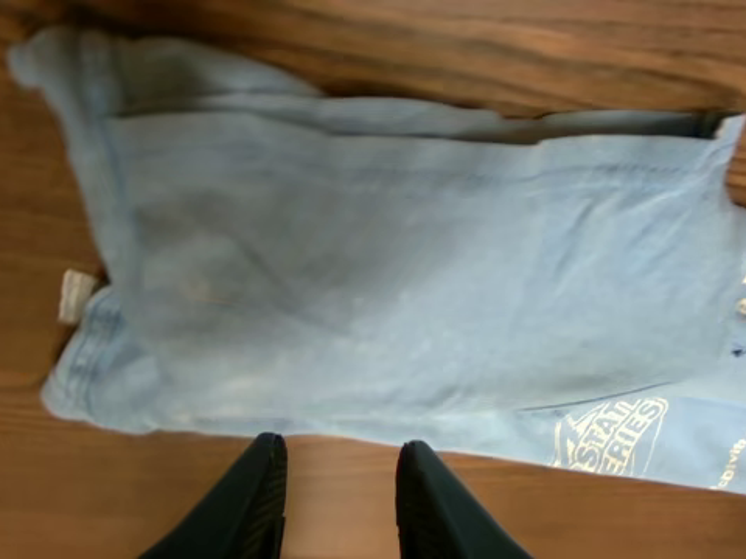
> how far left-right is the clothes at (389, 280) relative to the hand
Roughly 1.7 centimeters to the right for the clothes at (389, 280).
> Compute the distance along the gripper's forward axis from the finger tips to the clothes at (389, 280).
10.0 centimeters forward.
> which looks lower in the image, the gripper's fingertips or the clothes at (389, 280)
In the image, the gripper's fingertips appear lower than the clothes at (389, 280).
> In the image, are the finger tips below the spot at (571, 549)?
No.
